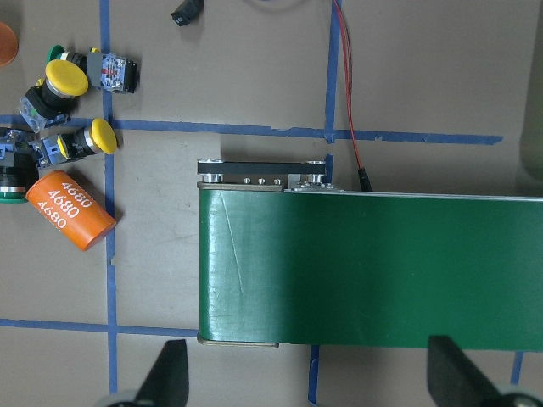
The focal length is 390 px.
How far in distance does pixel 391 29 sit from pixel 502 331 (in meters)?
0.319

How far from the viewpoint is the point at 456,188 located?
42.9 centimetres

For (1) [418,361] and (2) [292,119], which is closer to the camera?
(2) [292,119]

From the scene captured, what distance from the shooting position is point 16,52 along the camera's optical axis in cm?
41.5

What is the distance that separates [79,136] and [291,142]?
21.7 cm

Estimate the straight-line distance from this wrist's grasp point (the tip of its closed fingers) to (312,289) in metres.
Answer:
0.216

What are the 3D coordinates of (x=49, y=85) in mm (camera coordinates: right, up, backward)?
(-211, 113, -369)

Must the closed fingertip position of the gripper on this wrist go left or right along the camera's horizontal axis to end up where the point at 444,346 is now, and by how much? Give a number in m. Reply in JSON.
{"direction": "right", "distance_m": 0.045}

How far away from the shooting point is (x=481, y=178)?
426mm

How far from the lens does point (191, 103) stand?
1.374ft

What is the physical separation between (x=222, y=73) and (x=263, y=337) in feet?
0.891

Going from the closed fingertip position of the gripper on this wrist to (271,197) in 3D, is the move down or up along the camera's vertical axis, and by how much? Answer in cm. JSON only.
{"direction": "up", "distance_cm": 6.4}

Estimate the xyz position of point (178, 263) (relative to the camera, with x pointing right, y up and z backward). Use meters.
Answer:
(-0.108, -0.066, -0.448)

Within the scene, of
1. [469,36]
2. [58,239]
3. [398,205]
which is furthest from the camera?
[58,239]

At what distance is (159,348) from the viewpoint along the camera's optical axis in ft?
1.528

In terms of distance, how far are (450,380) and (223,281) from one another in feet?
0.887

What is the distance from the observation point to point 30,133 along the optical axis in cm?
42.0

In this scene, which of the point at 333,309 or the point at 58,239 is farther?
the point at 58,239

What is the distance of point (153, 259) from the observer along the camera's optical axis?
44.8 cm

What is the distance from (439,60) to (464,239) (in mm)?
187

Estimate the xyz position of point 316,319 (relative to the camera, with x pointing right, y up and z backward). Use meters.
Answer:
(0.041, -0.110, -0.379)

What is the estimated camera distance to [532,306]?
0.375 meters

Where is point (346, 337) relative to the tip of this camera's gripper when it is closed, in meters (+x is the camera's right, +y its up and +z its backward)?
(0.058, -0.071, -0.221)

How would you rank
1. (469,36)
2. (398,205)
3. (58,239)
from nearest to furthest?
(398,205) → (469,36) → (58,239)

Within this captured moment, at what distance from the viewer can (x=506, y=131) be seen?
0.418 metres

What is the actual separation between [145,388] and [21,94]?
42.7cm
